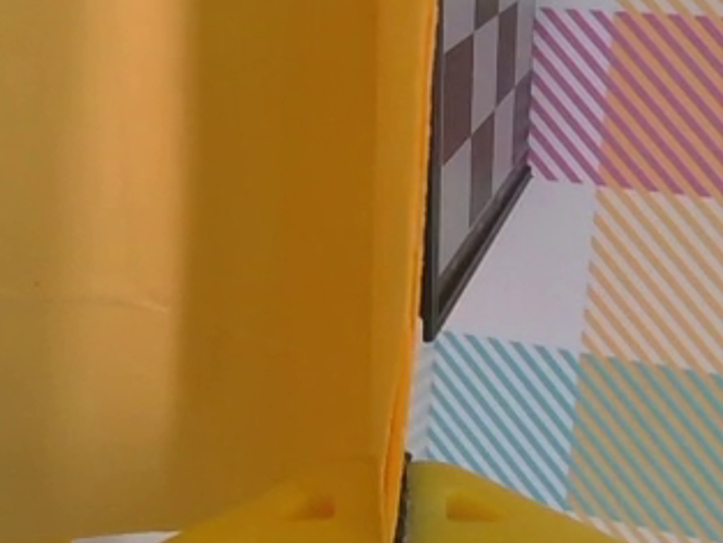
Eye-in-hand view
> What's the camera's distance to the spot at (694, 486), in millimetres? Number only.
472
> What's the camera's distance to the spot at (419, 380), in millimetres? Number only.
492
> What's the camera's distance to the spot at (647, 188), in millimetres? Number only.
449
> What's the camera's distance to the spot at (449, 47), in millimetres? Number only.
296
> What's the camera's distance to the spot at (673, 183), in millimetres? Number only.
444
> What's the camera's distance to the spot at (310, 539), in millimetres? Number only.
76
